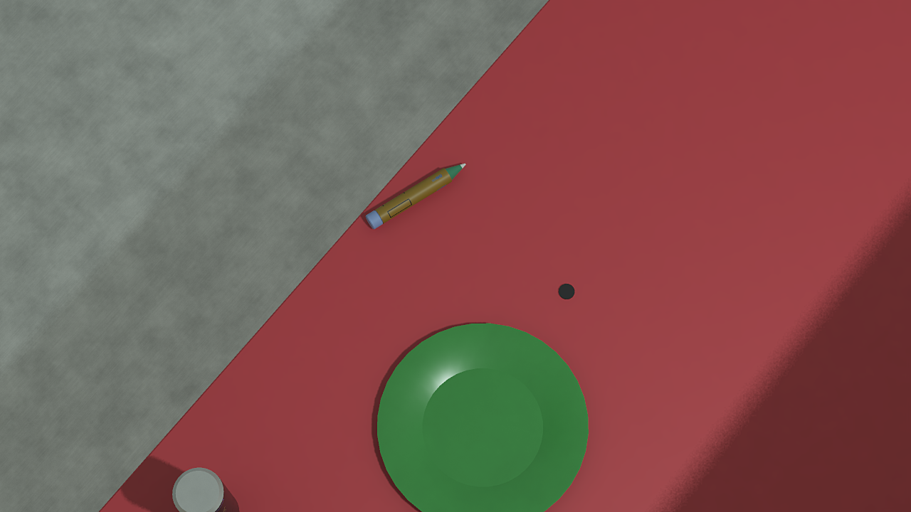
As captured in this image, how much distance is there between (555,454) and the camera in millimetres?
1934

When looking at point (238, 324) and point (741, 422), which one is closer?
point (741, 422)

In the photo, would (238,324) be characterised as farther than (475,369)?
Yes

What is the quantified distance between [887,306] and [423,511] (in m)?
0.576

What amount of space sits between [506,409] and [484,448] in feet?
0.164

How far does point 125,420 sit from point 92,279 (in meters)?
0.233

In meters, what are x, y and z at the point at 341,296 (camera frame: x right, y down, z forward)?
(-0.131, 0.047, 2.003)

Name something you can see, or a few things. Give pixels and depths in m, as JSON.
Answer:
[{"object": "coin", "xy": [566, 291], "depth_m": 2.000}]

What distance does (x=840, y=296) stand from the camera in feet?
6.550

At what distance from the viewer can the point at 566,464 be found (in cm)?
192.8

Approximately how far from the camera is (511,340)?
1.972 meters

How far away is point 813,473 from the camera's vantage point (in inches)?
76.17

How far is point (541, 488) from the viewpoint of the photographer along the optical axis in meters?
1.922

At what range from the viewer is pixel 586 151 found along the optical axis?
2.054 metres

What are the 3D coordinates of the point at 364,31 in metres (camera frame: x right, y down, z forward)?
(-0.148, -0.364, 2.839)

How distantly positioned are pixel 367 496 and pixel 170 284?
880mm

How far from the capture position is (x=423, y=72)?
9.238 feet
